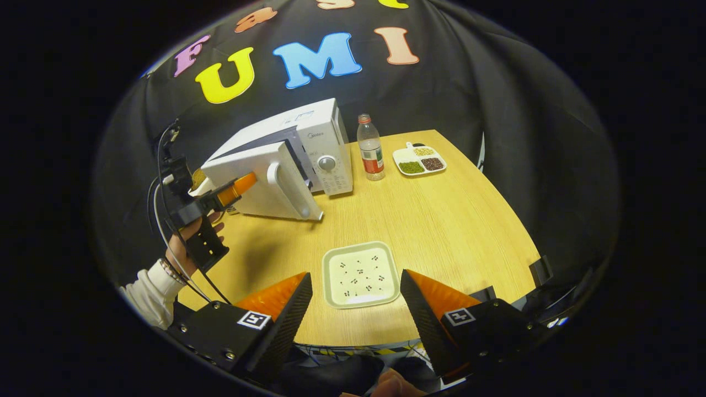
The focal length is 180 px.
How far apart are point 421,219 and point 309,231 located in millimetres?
278

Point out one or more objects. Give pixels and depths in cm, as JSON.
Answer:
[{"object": "microwave", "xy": [308, 138], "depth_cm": 35.6}]

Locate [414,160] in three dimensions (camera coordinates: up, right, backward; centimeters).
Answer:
(15.8, 19.5, -53.7)

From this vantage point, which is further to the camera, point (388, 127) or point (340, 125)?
point (388, 127)

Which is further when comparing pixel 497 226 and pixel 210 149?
pixel 210 149

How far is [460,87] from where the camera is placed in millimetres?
540

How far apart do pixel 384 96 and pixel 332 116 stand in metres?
0.442

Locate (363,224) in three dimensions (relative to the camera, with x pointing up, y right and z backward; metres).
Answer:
(-0.059, 0.020, -0.419)

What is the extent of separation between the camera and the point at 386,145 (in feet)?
2.199

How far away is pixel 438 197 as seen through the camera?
424 mm

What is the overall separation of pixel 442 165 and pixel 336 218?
0.364 m

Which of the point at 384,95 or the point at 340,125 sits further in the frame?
the point at 384,95

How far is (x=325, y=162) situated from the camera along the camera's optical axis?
0.402m

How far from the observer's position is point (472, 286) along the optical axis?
24.5 cm

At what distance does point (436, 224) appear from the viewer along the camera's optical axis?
37.3 centimetres

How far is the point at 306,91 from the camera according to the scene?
23.65 inches

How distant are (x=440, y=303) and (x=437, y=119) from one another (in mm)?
889

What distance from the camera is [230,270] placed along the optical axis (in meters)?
0.386
